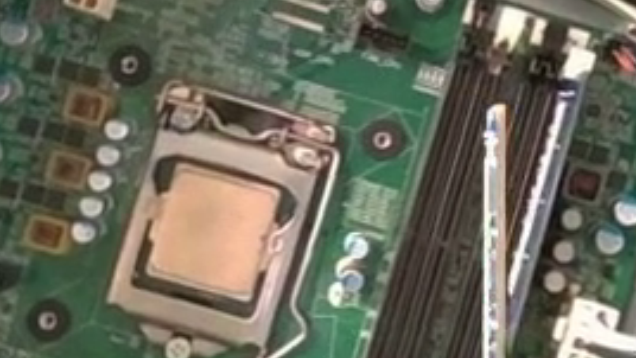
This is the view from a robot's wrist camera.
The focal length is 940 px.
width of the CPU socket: 5 centimetres.
